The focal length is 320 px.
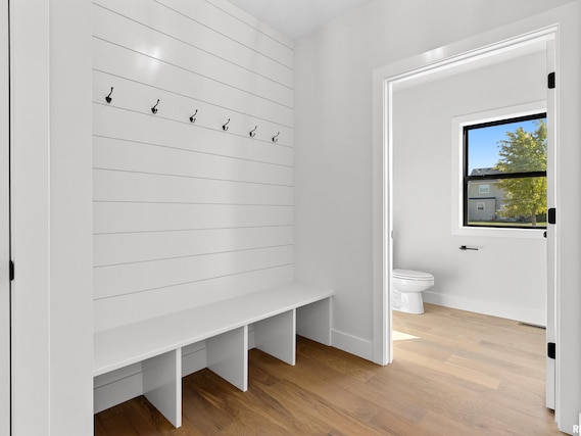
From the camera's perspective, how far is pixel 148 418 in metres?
1.68

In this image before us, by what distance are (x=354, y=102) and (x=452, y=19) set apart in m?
0.74

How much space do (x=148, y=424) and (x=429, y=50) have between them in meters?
2.67

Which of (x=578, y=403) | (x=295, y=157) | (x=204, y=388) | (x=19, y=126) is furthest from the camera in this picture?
(x=295, y=157)

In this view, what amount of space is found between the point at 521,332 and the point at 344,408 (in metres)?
2.05

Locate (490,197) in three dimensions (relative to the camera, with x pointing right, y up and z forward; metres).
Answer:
(2.10, 0.21, 3.50)

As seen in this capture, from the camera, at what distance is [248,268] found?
250cm

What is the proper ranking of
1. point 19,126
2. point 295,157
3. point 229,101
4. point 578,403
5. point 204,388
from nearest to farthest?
point 19,126 → point 578,403 → point 204,388 → point 229,101 → point 295,157

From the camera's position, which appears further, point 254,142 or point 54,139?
point 254,142

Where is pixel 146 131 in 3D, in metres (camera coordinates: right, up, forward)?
(-0.84, 0.51, 1.86)

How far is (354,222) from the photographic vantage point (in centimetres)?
244

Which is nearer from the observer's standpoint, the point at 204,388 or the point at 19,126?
the point at 19,126

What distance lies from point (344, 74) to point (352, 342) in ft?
6.63

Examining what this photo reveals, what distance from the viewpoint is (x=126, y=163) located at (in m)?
1.78

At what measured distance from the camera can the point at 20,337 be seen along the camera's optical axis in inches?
39.8

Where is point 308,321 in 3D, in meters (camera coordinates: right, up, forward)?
(0.15, -0.86, 2.72)

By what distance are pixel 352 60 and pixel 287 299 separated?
1822mm

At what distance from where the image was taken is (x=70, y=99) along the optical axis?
1.11 meters

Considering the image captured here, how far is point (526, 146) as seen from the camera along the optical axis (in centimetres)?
329

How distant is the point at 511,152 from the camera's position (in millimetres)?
3375

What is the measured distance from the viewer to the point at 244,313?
6.62 feet

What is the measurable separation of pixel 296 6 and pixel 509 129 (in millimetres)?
2461

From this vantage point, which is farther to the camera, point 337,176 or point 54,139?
point 337,176
